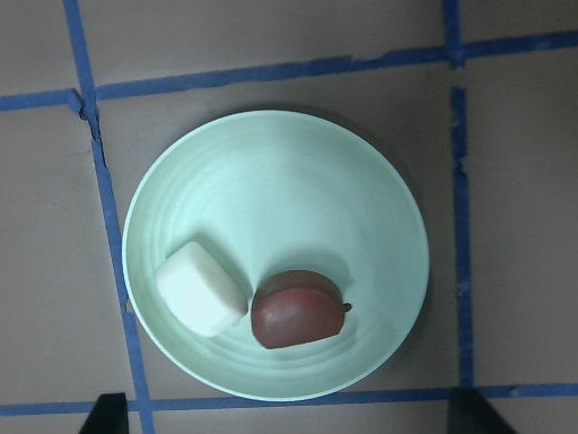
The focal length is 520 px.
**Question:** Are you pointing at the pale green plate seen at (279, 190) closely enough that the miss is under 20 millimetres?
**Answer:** No.

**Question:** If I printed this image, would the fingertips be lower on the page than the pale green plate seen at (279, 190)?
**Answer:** Yes.

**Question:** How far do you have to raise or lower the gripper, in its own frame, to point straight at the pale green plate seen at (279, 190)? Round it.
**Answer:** 5 centimetres up.

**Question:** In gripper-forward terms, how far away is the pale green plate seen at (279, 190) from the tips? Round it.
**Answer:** Approximately 20 centimetres.

